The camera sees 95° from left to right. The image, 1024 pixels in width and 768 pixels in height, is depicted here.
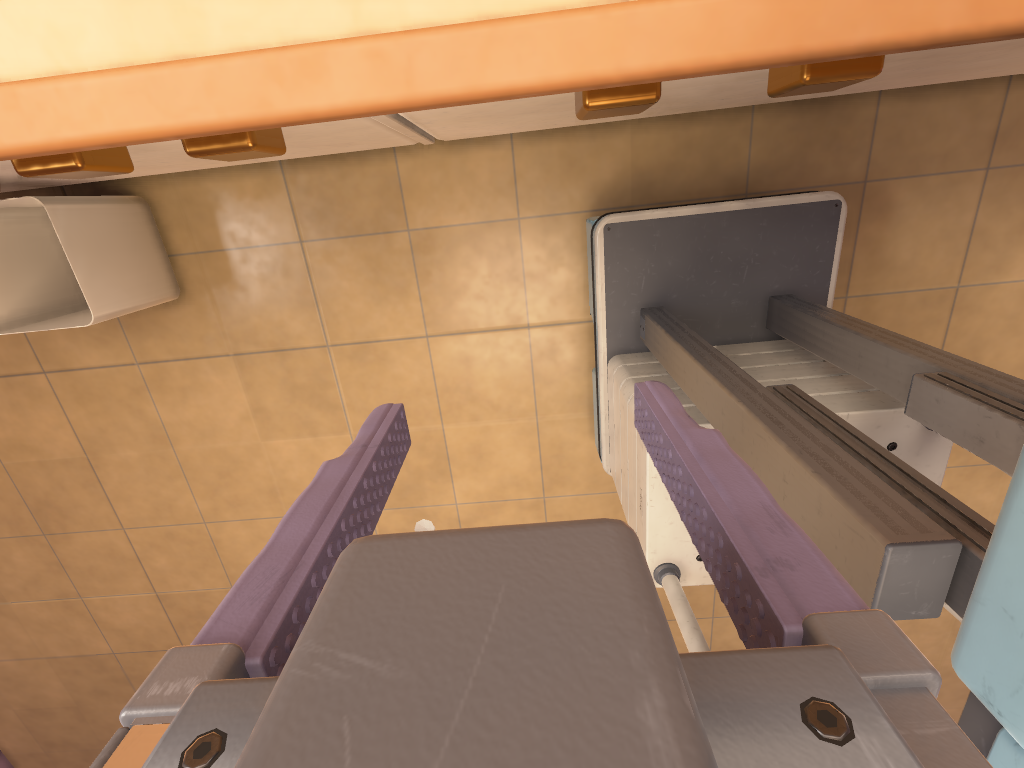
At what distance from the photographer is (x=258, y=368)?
1.43 meters

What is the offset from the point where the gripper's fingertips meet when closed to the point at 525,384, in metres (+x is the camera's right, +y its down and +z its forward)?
(0.039, -0.009, 1.271)

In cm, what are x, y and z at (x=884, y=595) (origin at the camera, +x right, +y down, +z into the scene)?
(30.2, 17.2, 38.1)

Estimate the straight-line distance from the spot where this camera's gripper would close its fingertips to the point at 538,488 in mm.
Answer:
1455

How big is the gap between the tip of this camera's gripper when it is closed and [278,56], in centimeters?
35.0

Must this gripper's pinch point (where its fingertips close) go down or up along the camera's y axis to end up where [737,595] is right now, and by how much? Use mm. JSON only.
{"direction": "down", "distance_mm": 28}

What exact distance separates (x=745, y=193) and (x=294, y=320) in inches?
50.93

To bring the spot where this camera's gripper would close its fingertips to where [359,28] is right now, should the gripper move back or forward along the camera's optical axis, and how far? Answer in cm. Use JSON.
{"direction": "forward", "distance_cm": 17.5}

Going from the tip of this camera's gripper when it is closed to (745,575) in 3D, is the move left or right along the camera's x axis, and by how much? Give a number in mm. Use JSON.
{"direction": "right", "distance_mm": 39}

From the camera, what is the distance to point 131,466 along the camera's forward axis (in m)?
1.57

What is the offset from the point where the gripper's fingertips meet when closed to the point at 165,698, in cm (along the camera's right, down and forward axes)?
(-5.2, 3.4, -10.2)

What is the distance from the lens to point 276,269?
132.1cm

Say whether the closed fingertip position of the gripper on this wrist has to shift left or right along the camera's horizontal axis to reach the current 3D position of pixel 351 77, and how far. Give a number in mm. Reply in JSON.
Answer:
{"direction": "left", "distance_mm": 121}

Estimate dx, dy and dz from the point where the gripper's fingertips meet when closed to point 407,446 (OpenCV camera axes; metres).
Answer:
(-0.039, 0.011, -0.004)

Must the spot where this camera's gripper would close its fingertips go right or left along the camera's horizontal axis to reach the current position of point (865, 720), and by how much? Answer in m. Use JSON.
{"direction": "right", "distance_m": 0.034}

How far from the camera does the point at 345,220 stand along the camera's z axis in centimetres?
126.8

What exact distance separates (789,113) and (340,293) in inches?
49.47

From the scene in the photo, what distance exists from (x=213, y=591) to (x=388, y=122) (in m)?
1.82

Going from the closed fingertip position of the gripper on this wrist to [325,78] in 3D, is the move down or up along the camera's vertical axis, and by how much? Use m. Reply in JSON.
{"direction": "up", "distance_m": 0.236}

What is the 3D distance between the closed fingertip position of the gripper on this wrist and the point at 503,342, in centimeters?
122.9
